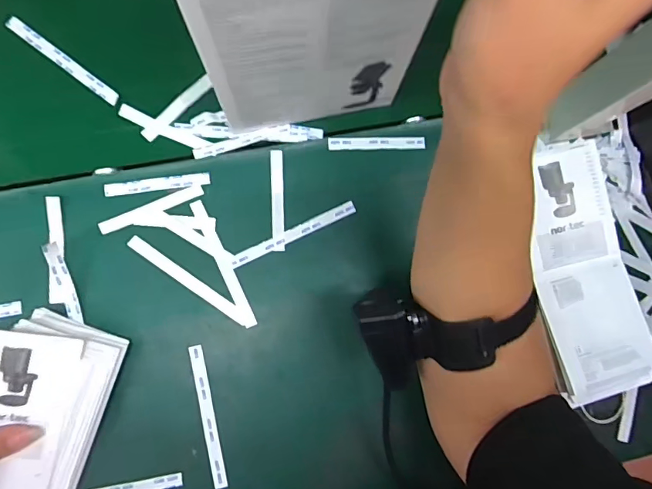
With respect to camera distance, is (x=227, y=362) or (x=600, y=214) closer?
(x=600, y=214)

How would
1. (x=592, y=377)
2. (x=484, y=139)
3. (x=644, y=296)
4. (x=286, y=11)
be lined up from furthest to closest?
(x=644, y=296)
(x=592, y=377)
(x=286, y=11)
(x=484, y=139)

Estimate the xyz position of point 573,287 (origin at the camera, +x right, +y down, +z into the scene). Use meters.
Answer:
(0.187, 0.032, 0.334)

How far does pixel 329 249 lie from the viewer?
1.331ft

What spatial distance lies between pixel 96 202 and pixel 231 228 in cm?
11.4

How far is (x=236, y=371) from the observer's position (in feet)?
1.28

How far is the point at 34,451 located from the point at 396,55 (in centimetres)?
39.5

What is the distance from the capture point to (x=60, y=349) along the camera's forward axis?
346 mm

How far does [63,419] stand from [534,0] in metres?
0.40

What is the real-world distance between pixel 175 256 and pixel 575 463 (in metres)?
0.33

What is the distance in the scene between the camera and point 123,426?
1.246 ft

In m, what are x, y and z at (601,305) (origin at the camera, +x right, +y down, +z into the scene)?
(0.207, 0.046, 0.331)

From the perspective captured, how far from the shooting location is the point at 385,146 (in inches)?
16.09

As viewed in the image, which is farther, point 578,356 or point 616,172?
point 616,172

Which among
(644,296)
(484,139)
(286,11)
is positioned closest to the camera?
(484,139)

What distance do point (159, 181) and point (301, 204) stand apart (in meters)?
0.12

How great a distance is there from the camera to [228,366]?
39.0cm

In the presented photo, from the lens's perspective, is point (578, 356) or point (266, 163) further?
point (266, 163)

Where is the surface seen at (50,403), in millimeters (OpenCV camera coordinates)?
(-204, 118, 346)

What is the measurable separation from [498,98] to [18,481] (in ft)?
1.34

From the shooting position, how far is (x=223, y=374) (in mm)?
390

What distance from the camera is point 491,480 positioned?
1.082ft

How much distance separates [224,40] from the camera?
264 millimetres
